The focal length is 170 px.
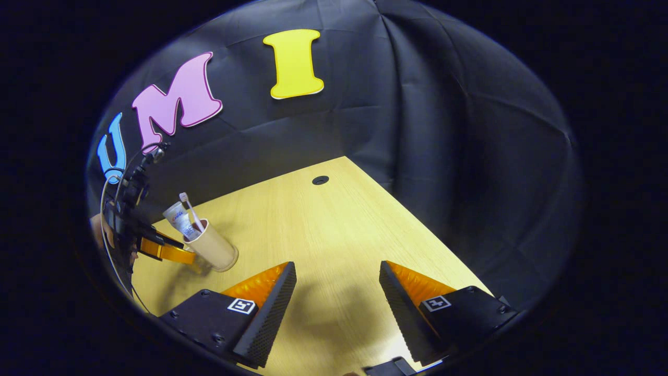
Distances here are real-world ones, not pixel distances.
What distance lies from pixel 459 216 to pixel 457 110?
37.7 cm

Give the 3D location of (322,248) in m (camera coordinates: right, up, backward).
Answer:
(-0.022, -0.119, -0.297)

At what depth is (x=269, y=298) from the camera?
0.081 m

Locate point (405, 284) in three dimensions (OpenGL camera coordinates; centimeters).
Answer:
(5.1, -7.5, -9.6)

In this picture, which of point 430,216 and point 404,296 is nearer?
point 404,296

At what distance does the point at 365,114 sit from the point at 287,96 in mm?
273

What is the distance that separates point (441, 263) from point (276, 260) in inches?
11.54

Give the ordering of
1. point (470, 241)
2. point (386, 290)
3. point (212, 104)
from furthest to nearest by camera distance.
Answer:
point (470, 241), point (212, 104), point (386, 290)

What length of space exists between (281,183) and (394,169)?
16.76 inches

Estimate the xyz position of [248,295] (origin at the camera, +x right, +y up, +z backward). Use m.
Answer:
(-0.057, -0.077, -0.080)

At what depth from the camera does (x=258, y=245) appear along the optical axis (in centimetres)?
33.0

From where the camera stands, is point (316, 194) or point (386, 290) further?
point (316, 194)

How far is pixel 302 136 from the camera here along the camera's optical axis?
53.3 cm

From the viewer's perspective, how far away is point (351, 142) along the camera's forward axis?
0.602m

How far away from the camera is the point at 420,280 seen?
96 millimetres

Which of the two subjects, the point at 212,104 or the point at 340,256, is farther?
the point at 212,104

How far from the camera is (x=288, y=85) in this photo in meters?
0.394

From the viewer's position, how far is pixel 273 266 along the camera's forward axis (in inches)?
10.86

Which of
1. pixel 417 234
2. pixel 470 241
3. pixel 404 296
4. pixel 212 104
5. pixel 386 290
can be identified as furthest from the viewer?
pixel 470 241

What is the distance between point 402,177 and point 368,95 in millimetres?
354

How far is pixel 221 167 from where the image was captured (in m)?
0.490

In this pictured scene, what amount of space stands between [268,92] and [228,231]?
47.3cm

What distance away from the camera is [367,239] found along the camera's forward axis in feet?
0.962
